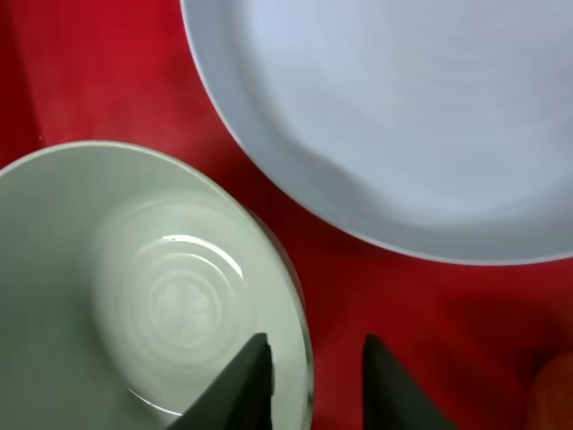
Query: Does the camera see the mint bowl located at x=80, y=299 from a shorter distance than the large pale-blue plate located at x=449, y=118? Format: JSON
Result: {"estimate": false}
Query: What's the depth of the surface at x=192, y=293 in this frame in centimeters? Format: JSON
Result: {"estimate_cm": 15.0}
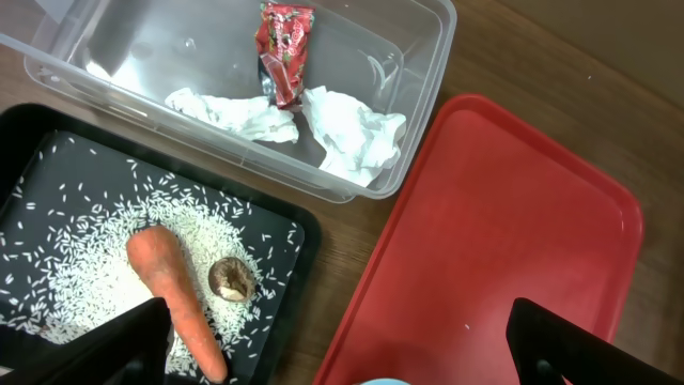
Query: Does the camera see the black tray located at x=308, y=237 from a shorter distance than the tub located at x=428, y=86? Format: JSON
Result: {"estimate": false}
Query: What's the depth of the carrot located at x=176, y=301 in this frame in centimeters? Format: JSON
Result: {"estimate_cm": 28.2}
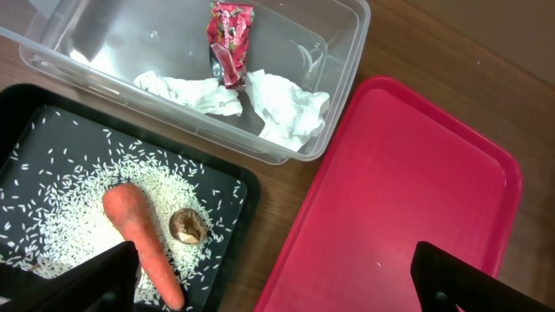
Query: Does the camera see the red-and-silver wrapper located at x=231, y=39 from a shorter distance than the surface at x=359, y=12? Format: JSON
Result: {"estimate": false}
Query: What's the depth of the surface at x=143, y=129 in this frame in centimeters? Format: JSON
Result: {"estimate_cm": 31.6}
